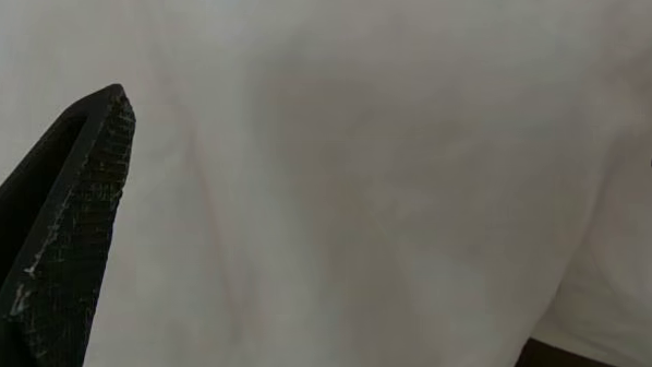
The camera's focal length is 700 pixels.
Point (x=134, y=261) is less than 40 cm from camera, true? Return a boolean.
true
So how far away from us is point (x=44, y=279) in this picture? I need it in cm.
8.8
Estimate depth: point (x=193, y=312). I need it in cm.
16.9
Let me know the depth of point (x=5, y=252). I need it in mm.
92
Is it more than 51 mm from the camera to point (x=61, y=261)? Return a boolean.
true
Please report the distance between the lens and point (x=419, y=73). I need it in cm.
15.2
